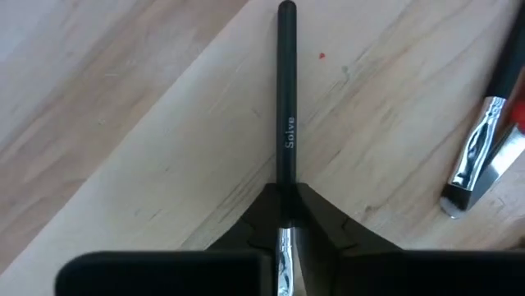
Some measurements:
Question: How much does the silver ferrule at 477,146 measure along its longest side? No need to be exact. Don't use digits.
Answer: Three centimetres

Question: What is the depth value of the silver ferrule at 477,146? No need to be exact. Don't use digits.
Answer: Nine centimetres

